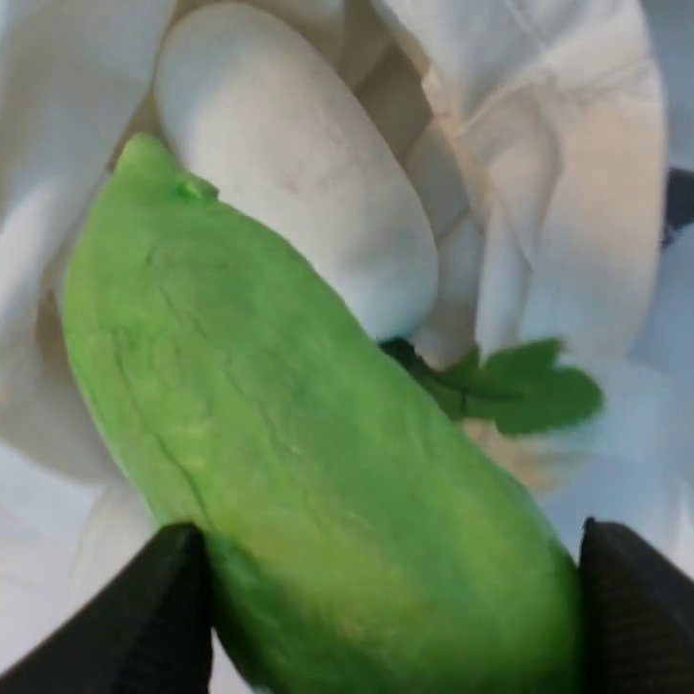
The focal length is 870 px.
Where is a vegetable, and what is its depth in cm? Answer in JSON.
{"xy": [394, 570], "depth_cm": 9.3}
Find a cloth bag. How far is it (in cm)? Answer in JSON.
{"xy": [510, 88], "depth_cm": 22.7}
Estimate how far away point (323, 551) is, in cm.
9.5
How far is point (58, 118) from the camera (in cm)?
21.0
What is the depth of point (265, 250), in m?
0.116
